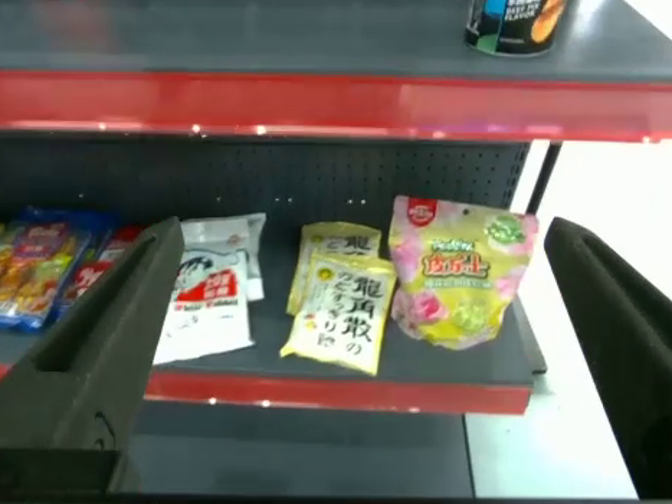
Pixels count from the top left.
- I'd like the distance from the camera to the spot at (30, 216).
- 79.5 centimeters
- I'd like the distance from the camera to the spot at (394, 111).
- 32.7 centimeters
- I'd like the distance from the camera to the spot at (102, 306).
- 9.1 centimeters
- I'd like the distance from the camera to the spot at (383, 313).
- 67.8 centimeters
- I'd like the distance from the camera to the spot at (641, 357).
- 8.5 centimeters
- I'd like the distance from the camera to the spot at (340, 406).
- 65.1 centimeters
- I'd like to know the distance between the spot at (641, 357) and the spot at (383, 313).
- 59.7 centimeters
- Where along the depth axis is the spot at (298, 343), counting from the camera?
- 64.2 centimeters
